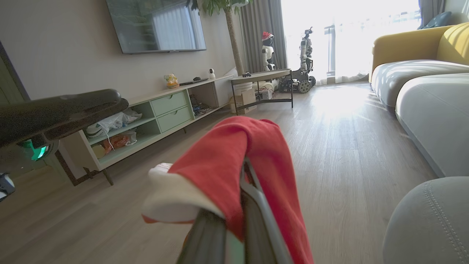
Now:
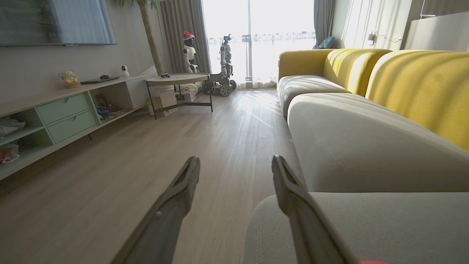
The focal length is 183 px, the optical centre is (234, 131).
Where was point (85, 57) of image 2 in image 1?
[182, 62]
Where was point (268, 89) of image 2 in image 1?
[355, 83]
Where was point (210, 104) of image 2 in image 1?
[291, 100]
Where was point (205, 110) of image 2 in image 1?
[285, 106]
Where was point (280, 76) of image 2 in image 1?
[376, 65]
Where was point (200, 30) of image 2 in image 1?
[278, 29]
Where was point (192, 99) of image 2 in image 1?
[269, 97]
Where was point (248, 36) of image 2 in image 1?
[332, 27]
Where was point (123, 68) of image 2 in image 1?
[210, 71]
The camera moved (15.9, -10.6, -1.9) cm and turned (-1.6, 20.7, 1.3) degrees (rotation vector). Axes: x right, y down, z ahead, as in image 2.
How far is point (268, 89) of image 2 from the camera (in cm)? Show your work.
Same point in image 1: (355, 83)
Lens distortion: small
With the camera's turn undone = (355, 83) rotated by (1.6, -20.7, -1.3) degrees = (275, 83)
Parallax in x = 275 − 268 = 7 px, too small to triangulate
Estimated depth ≈ 326.8 cm
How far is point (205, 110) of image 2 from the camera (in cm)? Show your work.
Same point in image 1: (285, 106)
Lens distortion: small
With the camera's turn undone = (285, 106) rotated by (1.6, -20.7, -1.3) degrees = (217, 101)
Parallax in x = 217 − 205 = 12 px
Pixels from centre = 217 − 234 = -17 px
Depth = (focal length × move right − pixels from centre × move ahead) ÷ parallax = (183 × 15.9 − (-17) × (-1.9)) ÷ 12 = (2909.7 − 32.3) ÷ 12 = 2877.4 ÷ 12 = 239.8 cm
